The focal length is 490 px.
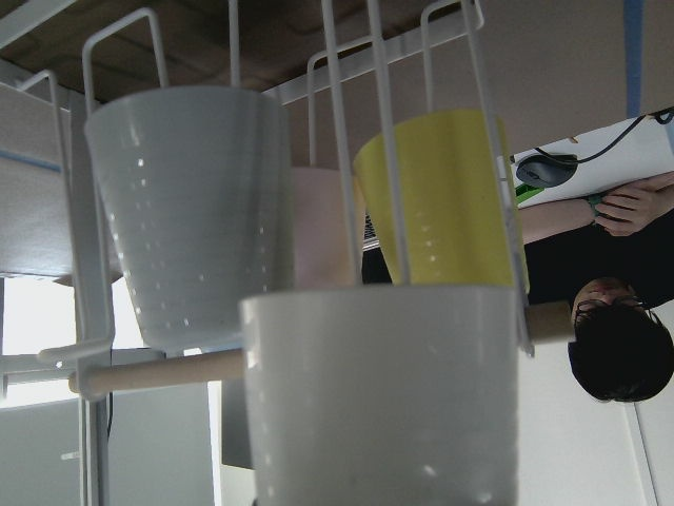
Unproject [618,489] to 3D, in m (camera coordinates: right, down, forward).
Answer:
(1.163, 0.988, 2.009)

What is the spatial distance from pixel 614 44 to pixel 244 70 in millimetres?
234

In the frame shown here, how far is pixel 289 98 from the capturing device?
0.991 feet

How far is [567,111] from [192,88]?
341 mm

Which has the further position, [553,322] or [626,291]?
[626,291]

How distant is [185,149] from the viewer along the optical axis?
156 mm

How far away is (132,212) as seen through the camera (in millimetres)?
161

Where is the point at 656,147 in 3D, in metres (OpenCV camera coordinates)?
(0.526, -0.172, 0.801)

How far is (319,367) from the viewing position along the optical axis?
0.308 ft

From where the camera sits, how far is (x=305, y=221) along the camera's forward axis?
0.235 m

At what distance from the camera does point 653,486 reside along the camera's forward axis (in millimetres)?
1940

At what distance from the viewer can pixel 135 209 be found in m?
0.161

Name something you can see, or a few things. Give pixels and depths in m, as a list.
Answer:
- wooden dowel [158, 369]: 0.233 m

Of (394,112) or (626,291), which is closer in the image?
(394,112)

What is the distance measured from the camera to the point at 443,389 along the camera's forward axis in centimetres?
9.3

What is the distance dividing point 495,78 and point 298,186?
0.602 feet

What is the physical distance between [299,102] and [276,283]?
196 mm

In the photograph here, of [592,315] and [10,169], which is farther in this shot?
[592,315]
